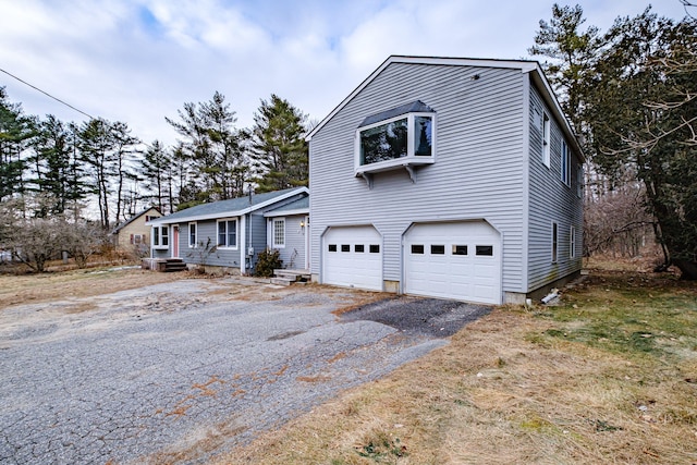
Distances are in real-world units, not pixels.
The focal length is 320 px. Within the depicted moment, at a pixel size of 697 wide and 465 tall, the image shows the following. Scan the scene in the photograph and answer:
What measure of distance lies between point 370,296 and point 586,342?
5.08m

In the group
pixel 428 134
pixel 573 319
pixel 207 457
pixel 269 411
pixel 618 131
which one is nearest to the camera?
pixel 207 457

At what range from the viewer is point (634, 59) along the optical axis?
12.2 m

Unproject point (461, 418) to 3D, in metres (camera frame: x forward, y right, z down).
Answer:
(2.84, 0.99, 1.63)

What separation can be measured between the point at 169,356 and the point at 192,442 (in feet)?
7.71

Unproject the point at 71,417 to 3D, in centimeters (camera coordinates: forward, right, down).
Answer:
(296, -253, 169)

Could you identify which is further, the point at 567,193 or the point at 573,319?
the point at 567,193

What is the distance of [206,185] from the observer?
29.5 meters

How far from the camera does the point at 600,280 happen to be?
12.4 metres

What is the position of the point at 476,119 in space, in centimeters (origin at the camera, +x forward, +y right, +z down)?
(795, 313, -277)

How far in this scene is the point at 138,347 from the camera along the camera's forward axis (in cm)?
495

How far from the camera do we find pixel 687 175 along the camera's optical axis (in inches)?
388

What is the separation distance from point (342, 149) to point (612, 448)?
9556mm

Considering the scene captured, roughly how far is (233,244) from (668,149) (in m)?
16.3

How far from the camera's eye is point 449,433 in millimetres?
2617

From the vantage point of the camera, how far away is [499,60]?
7.60m

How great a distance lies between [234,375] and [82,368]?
2.05 m

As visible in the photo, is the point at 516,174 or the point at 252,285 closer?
the point at 516,174

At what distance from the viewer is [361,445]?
2457 millimetres

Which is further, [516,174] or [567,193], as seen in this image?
[567,193]

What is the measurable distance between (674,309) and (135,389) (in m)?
10.3

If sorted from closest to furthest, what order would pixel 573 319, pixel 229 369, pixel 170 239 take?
pixel 229 369, pixel 573 319, pixel 170 239

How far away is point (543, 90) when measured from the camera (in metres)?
8.11
